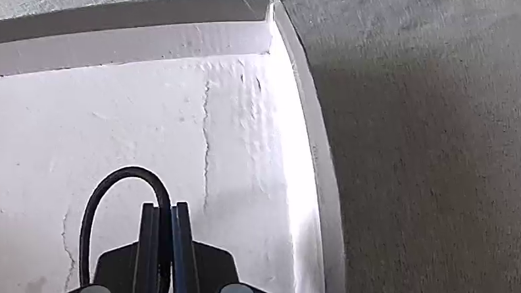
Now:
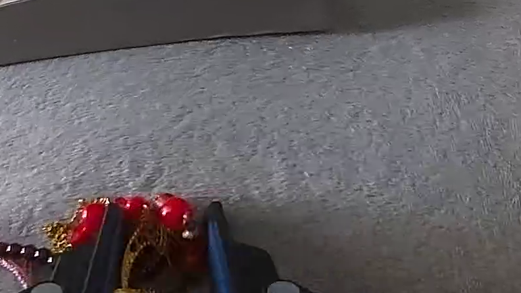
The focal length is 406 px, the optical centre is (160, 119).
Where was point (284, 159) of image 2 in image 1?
out of view
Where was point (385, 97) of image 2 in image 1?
out of view
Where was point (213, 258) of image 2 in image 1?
on the gripper
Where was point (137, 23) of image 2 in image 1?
out of view
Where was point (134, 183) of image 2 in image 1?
out of view
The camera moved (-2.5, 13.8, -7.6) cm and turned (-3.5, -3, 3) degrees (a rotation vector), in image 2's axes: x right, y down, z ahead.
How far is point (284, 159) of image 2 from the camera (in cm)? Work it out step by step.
Same point in image 1: out of view, so can't triangulate
Estimated depth ≈ 13.1 cm
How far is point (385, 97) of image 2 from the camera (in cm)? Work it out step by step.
Same point in image 1: out of view, so can't triangulate
Estimated depth ≈ 13.5 cm
